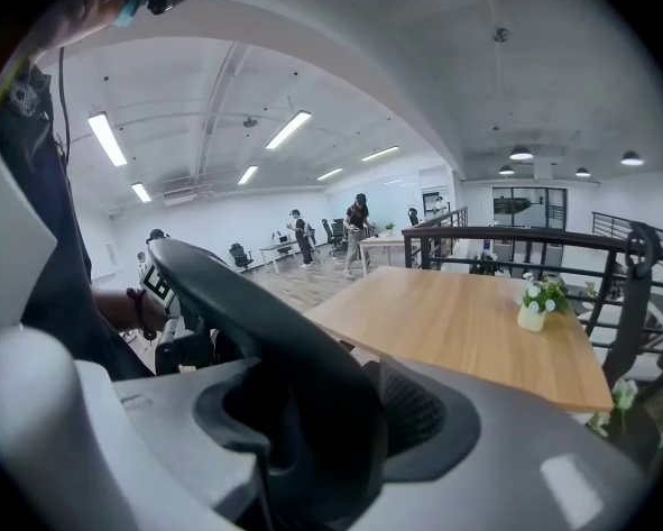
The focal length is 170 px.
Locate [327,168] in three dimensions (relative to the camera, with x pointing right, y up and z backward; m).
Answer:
(-0.180, 3.667, -5.970)

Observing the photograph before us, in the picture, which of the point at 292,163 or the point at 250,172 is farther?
the point at 292,163

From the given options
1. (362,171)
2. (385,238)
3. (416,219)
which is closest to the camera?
(385,238)

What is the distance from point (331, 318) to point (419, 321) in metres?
0.388

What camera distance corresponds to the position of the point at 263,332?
0.244ft

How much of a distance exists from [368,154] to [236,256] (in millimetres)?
5675

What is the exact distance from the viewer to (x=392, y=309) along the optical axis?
29.15 inches

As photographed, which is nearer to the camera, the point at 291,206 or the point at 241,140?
the point at 241,140

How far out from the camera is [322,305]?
0.908m

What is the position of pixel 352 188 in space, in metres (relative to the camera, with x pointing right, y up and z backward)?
(0.748, 2.760, -5.721)

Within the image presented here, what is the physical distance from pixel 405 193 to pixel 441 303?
540.9 cm

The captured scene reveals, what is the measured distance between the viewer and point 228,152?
3723 millimetres

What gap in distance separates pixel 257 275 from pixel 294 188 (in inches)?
144.72

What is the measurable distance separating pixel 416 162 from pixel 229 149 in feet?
17.845

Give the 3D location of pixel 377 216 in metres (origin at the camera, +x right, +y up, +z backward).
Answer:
(1.587, 1.722, -5.649)

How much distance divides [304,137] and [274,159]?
149.0cm

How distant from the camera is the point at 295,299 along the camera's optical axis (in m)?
2.952

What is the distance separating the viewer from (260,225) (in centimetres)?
594.6

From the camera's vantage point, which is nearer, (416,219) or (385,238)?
(385,238)

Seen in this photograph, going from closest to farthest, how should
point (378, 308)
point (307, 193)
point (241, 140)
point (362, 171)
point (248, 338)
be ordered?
point (248, 338) → point (378, 308) → point (241, 140) → point (362, 171) → point (307, 193)

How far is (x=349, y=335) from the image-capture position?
63.2 cm

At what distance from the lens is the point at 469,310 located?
58.1cm

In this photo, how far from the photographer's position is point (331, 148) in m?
5.153
